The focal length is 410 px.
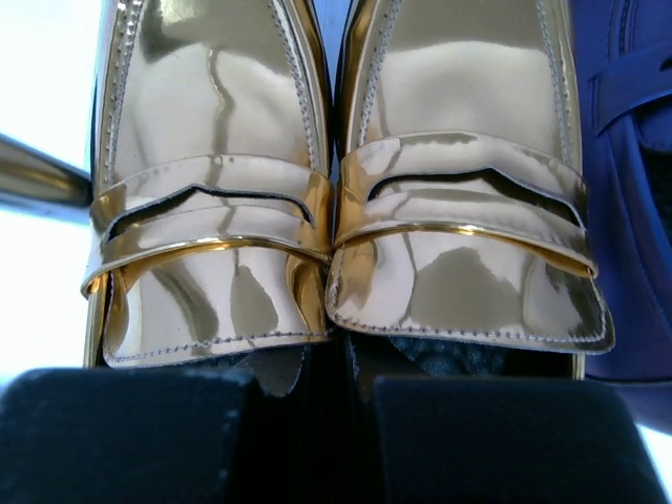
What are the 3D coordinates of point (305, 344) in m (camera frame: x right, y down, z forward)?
(-0.008, 0.022, 0.097)

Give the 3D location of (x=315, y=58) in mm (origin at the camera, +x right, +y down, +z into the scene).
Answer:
(-7, -63, 132)

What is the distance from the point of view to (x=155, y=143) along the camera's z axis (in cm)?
12.5

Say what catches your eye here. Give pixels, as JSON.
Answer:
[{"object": "purple loafers", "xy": [630, 158]}]

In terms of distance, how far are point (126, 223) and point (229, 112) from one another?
0.045 metres

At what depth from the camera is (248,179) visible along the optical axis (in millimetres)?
121

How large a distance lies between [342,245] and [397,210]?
0.73 inches

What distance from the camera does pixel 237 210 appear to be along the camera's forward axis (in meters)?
0.118

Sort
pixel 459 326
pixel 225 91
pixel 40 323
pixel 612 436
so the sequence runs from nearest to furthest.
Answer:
pixel 612 436
pixel 459 326
pixel 225 91
pixel 40 323

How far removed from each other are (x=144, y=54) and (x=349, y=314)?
10.1cm

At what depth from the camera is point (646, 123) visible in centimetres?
15.9

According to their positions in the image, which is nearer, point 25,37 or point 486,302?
point 486,302

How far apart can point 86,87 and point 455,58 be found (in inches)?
10.37

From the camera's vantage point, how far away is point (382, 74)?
5.05 inches

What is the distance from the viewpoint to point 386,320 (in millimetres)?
103

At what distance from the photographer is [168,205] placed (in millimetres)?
120

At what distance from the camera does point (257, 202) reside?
0.120 m

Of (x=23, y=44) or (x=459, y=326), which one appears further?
(x=23, y=44)
